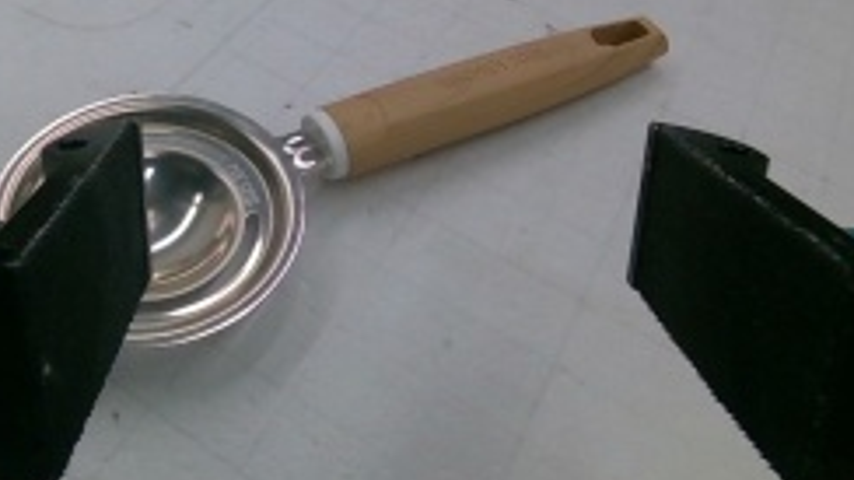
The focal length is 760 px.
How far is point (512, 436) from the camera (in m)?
0.164
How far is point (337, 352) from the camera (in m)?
0.174
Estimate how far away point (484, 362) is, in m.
0.175
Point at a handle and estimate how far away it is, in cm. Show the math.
Location: (456, 103)
Edge pixels: (477, 58), (499, 124)
Size in the image = √((499 − 477)² + (124 − 58)²) = 70 px
Actual size ≈ 2.0 cm
Distance = focal length × actual size ÷ size in the image = 760 × 2.0 ÷ 70 = 21.7 cm
